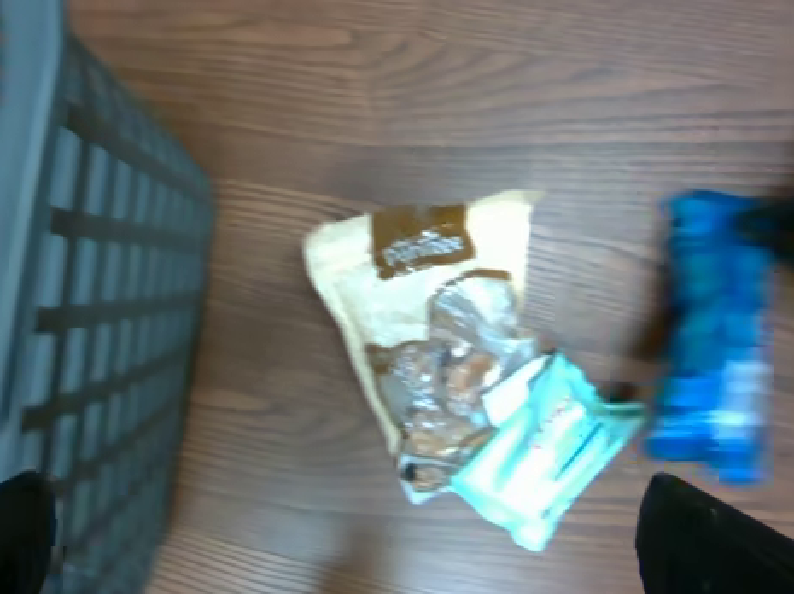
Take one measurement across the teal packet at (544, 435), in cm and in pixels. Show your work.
True size ≈ 11.7 cm
Edge pixels: (482, 514), (586, 383)
Apparent size = √((586 - 482)² + (514 - 383)²) = 167 px
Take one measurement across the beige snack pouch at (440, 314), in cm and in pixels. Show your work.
True size ≈ 17.7 cm
Edge pixels: (415, 207), (474, 455)
Apparent size = √((474 - 415)² + (455 - 207)²) = 255 px
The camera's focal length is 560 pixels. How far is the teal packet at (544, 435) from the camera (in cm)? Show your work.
Distance from the camera = focal length × true size / apparent size = 560 × 11.7 / 167 = 39.2 cm
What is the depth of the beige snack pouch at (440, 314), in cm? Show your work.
Distance from the camera = focal length × true size / apparent size = 560 × 17.7 / 255 = 38.9 cm
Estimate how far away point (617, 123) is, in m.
0.390
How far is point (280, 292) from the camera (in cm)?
42.5
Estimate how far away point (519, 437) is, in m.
0.377
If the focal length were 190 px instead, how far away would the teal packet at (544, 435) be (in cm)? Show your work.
Distance from the camera = focal length × true size / apparent size = 190 × 11.7 / 167 = 13.3 cm
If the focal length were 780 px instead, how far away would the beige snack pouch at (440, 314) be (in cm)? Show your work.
Distance from the camera = focal length × true size / apparent size = 780 × 17.7 / 255 = 54.1 cm
